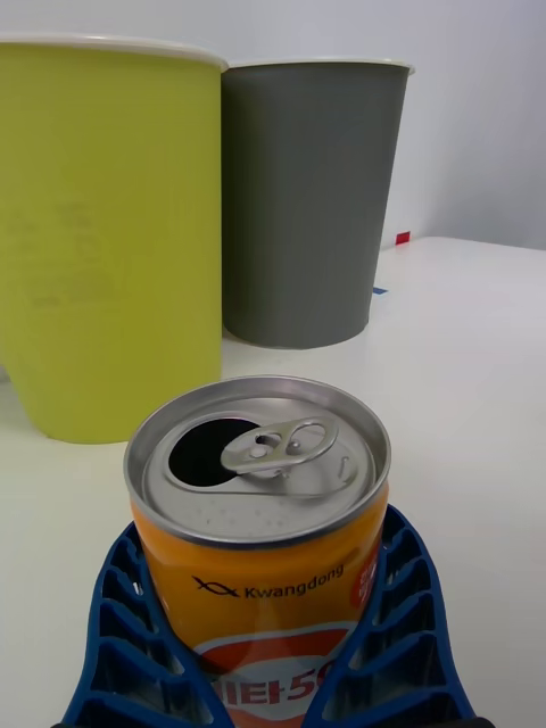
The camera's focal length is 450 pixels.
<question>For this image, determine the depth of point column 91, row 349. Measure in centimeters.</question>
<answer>Maybe 27.6cm.</answer>
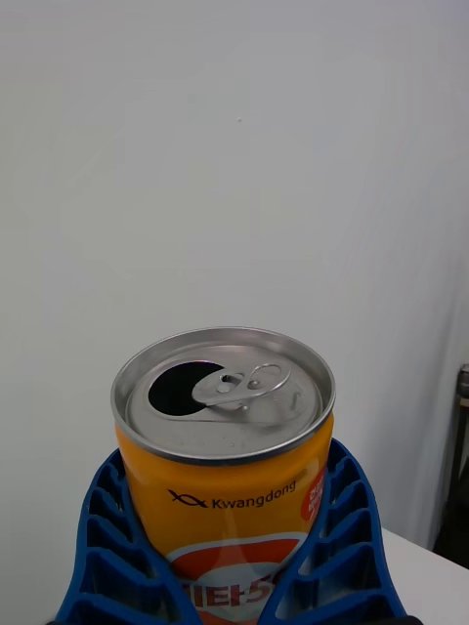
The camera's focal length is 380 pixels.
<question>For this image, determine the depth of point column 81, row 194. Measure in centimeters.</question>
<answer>Maybe 23.3cm.</answer>
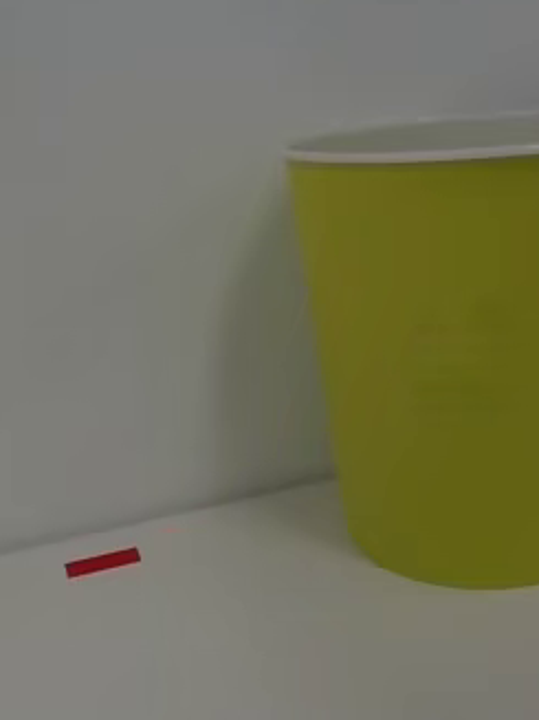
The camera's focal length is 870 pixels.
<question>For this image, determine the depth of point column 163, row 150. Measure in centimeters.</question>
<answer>Maybe 50.7cm.</answer>
